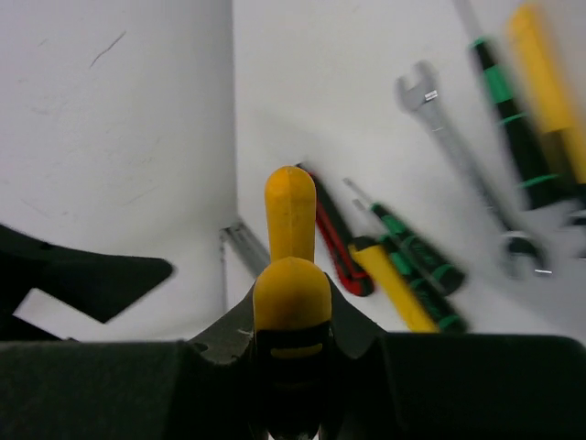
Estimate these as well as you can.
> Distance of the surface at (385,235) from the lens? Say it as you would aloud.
Two hundred ninety-seven millimetres
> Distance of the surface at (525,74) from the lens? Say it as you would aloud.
One hundred eighty-two millimetres
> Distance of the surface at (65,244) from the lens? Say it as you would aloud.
Six hundred forty-seven millimetres
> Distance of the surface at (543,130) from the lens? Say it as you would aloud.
One hundred seventy-five millimetres
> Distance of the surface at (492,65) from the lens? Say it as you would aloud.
One hundred ninety millimetres
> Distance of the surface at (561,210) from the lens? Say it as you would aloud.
One hundred eighty millimetres
